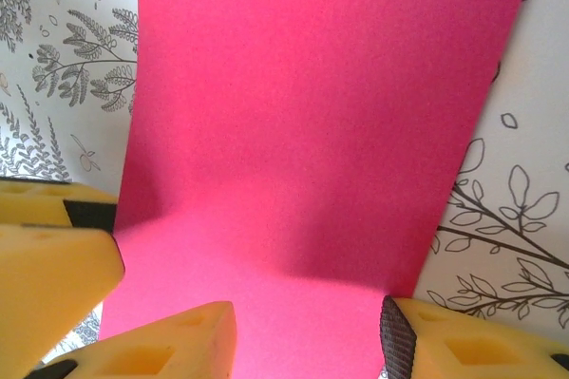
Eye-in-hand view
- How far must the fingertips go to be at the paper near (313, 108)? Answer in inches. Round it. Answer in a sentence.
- From the end effector fingertips to the paper near (313, 108) it is 2 inches.
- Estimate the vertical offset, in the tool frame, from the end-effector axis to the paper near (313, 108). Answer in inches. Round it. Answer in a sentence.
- The up/down move of the end effector in its own frame that lines it up with the paper near (313, 108) is 2 inches up.
